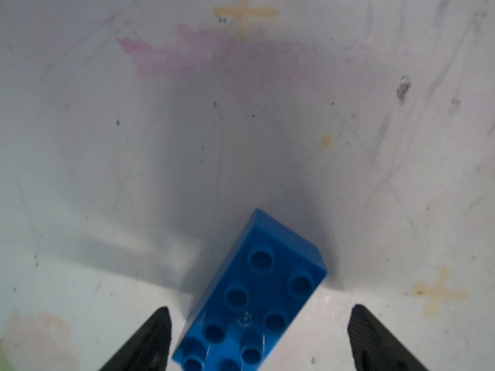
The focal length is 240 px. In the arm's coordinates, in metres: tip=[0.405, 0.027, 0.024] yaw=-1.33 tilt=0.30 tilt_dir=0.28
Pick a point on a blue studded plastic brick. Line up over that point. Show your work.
Blue studded plastic brick: at (251, 300)
Going straight down, the gripper lands at: (260, 309)
Gap right in the picture ≈ -0.003 m
Gap up in the picture ≈ 0.007 m
Picture right, in the arm's axes = (cos(yaw), sin(yaw)) = (cos(-1.33), sin(-1.33)) = (0.238, -0.971)
Picture up, in the arm's axes = (-sin(yaw), cos(yaw)) = (0.971, 0.238)
Move = gap right × picture right + gap up × picture up = -0.003 × (0.238, -0.971) + 0.007 × (0.971, 0.238) = (0.006, 0.005) m
Target = tip + move = (0.405, 0.027) + (0.006, 0.005) = (0.411, 0.032) m
Length of the move = √(0.006² + 0.005²) = 0.008 m
Lined up before the move (within 0.02 m)? 0.008 < 0.02, so yes
